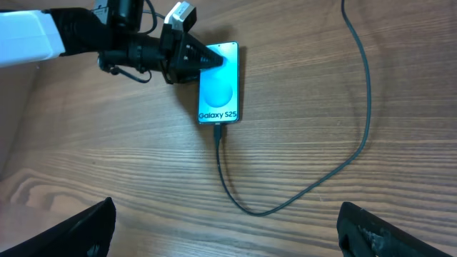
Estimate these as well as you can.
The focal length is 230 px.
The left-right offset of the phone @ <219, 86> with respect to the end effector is 0.013 m to the left.
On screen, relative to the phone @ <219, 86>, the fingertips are lower.
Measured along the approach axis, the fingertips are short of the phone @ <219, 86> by 0.312 m.
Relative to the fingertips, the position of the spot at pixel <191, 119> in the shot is higher.
